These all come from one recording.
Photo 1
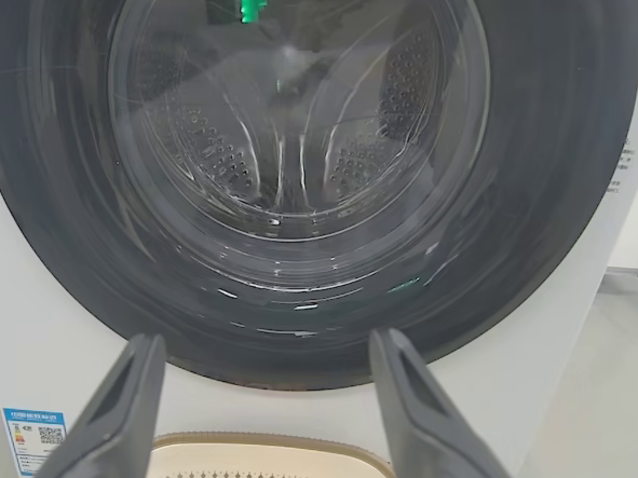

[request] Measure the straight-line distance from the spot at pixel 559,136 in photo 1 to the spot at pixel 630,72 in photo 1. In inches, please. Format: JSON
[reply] {"answer_in": 2.1}
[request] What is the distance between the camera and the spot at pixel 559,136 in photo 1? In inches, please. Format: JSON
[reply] {"answer_in": 14.8}
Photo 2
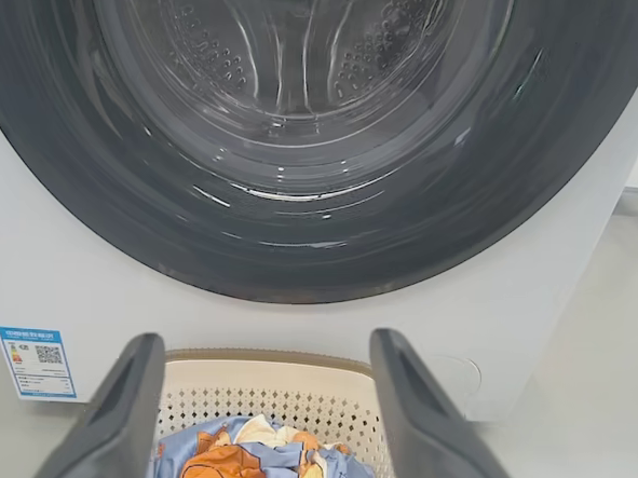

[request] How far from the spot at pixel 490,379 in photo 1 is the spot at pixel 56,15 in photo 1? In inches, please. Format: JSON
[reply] {"answer_in": 17.6}
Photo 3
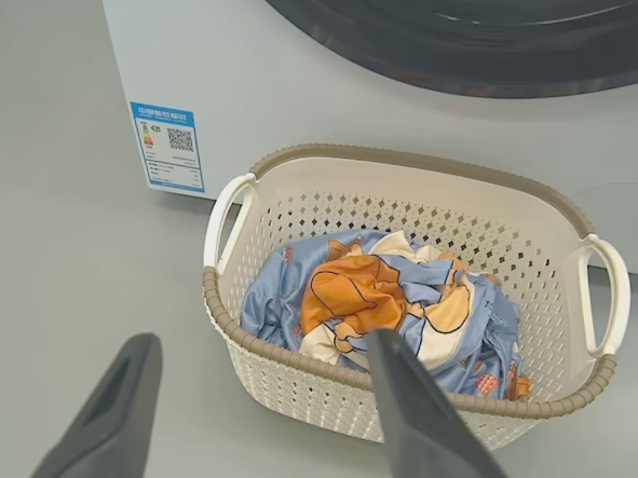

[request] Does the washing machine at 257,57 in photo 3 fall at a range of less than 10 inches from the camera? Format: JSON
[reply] {"answer": false}
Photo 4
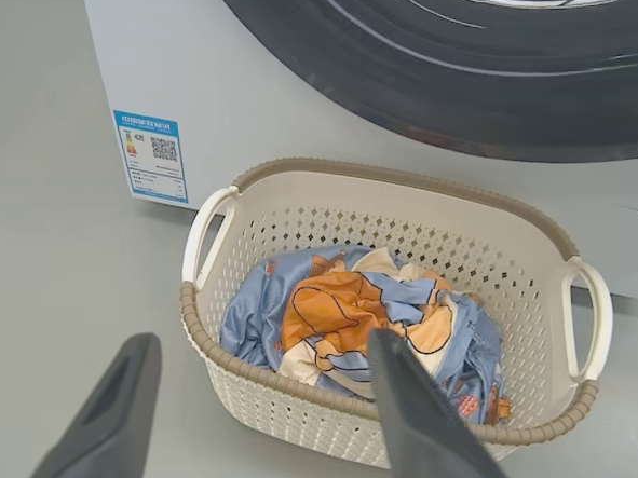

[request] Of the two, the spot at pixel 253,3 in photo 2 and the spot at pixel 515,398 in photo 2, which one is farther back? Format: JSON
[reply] {"answer": "spot at pixel 515,398 in photo 2"}
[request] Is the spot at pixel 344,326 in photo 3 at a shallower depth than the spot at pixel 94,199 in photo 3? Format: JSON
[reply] {"answer": true}
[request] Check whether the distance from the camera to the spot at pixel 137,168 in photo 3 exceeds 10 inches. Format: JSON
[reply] {"answer": true}
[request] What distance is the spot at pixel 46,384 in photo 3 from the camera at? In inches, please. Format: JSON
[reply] {"answer_in": 15.6}
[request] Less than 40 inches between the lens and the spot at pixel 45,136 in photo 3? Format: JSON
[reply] {"answer": true}
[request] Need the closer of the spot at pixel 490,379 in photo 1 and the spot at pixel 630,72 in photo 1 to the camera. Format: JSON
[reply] {"answer": "spot at pixel 630,72 in photo 1"}
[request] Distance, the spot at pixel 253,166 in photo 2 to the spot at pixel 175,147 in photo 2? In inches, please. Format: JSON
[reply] {"answer_in": 2.4}
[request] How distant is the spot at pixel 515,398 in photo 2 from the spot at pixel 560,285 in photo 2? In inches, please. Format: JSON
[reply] {"answer_in": 5.7}
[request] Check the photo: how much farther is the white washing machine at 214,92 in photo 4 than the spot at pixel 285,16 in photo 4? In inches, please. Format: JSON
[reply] {"answer_in": 3.1}
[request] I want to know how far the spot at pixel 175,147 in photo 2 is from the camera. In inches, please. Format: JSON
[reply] {"answer_in": 15.4}
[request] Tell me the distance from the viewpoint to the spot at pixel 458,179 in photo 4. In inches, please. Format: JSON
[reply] {"answer_in": 17.0}
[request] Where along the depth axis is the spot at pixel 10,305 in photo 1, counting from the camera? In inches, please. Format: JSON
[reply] {"answer_in": 16.6}
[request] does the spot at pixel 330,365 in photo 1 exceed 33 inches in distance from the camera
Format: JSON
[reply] {"answer": false}
